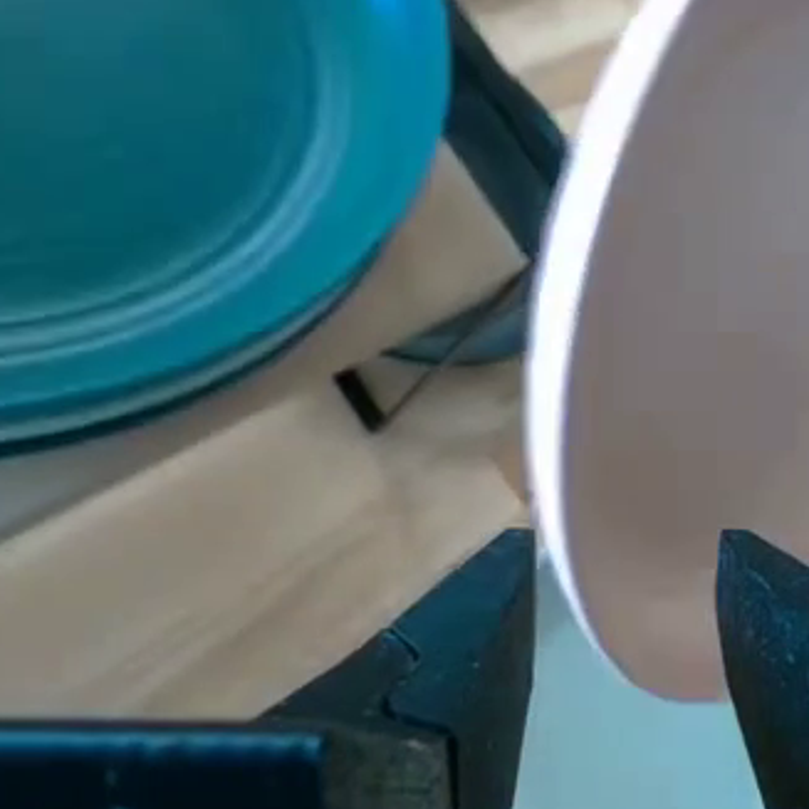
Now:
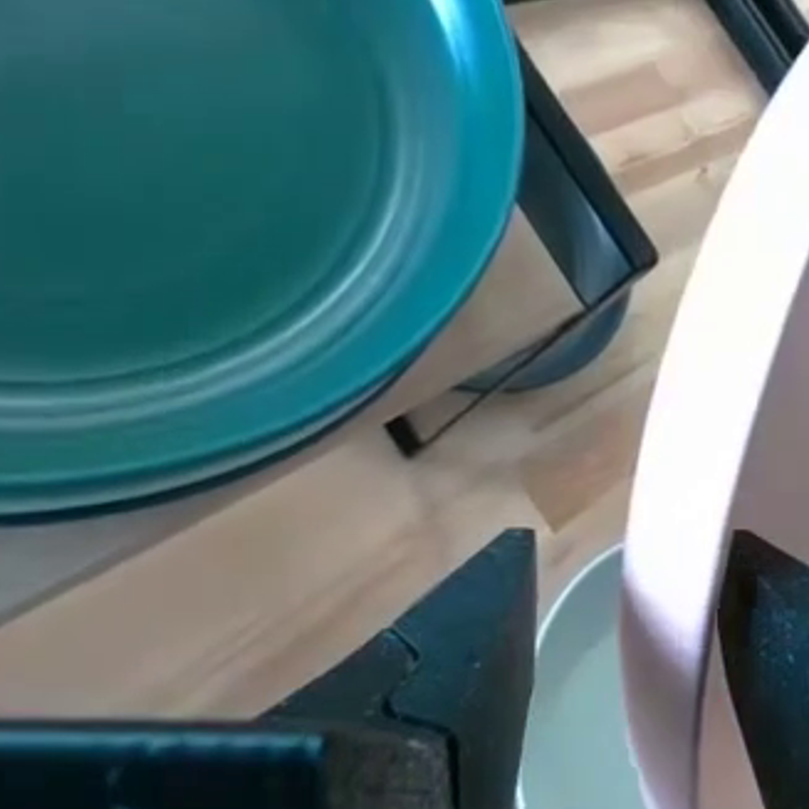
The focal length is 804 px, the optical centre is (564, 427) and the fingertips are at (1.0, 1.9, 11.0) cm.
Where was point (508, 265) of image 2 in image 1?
[443, 218]
